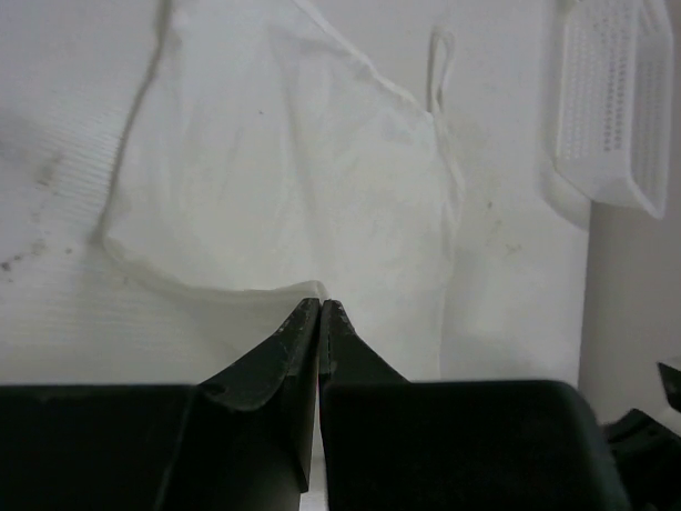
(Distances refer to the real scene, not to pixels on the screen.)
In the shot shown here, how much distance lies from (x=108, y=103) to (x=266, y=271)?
5.39 inches

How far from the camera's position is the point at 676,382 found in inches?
13.59

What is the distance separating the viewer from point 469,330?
0.491 metres

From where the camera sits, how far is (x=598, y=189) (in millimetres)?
684

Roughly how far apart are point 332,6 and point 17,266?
0.283 metres

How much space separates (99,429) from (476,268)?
499 mm

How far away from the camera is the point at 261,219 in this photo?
295 millimetres

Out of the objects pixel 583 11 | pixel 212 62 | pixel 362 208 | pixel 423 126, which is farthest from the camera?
pixel 583 11

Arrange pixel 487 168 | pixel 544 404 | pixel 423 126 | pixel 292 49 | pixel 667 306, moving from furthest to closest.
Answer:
pixel 667 306
pixel 487 168
pixel 423 126
pixel 292 49
pixel 544 404

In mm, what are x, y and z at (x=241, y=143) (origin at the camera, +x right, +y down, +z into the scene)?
(-65, -73, 282)

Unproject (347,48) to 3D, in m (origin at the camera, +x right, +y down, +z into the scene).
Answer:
(0.006, -0.167, 0.350)

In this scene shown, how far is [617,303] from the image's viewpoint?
2.551 feet

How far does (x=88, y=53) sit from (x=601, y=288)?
86.1cm

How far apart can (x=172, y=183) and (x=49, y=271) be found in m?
0.079

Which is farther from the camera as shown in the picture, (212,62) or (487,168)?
(487,168)

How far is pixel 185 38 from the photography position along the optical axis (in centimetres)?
25.5

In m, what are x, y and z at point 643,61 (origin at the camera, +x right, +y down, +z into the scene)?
(0.548, -0.350, 0.787)

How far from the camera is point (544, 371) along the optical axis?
64.8 centimetres

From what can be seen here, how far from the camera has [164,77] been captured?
0.810 ft

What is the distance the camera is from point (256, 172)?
291mm

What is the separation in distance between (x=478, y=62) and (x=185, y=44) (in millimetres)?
359

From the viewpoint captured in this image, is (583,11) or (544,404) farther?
(583,11)
